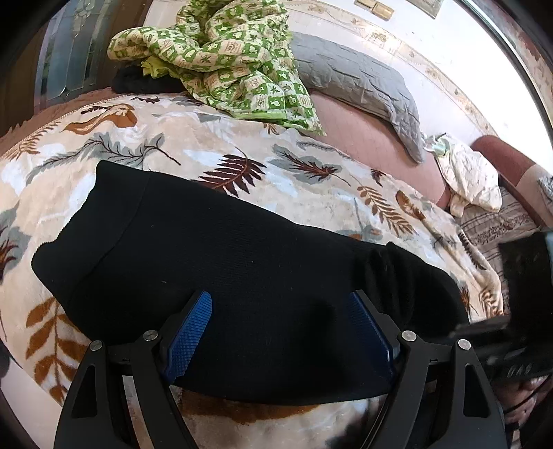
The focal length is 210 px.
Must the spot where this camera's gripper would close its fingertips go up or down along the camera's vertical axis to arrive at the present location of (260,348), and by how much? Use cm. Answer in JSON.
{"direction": "down", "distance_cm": 2.3}

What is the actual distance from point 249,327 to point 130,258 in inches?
2.99

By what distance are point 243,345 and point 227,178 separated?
0.156m

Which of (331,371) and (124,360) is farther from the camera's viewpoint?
(331,371)

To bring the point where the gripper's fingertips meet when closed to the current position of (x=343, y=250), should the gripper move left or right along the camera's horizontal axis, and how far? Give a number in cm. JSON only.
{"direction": "right", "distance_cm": 5.0}

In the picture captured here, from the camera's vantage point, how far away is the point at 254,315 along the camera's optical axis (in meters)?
0.112

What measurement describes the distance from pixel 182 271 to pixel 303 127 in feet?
1.382

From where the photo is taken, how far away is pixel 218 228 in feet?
0.434

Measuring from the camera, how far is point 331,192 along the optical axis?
10.70 inches

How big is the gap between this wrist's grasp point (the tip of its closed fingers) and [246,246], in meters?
0.035

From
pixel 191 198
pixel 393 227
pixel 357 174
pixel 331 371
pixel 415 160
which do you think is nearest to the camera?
pixel 331 371

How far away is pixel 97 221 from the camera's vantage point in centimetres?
9.9

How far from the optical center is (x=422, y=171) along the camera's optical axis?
579 millimetres

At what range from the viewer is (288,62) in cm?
38.9

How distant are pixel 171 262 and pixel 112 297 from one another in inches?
1.61

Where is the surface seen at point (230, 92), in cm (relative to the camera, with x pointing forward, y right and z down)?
(36.9, -10.1, -30.0)

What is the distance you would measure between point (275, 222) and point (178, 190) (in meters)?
0.072

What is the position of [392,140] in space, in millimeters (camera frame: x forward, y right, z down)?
(560, 354, -301)

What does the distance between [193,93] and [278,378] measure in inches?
19.10

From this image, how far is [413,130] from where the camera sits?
506mm

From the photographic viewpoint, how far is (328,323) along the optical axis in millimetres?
123

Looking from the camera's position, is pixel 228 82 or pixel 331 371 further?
pixel 228 82

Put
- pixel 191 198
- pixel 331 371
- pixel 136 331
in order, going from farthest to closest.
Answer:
pixel 191 198
pixel 331 371
pixel 136 331

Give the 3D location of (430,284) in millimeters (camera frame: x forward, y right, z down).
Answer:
(137, 118, 37)

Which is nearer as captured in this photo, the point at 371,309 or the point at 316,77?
the point at 371,309

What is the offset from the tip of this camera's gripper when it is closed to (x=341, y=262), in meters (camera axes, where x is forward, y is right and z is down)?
(0.025, 0.047, -0.016)

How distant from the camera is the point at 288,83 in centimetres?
37.9
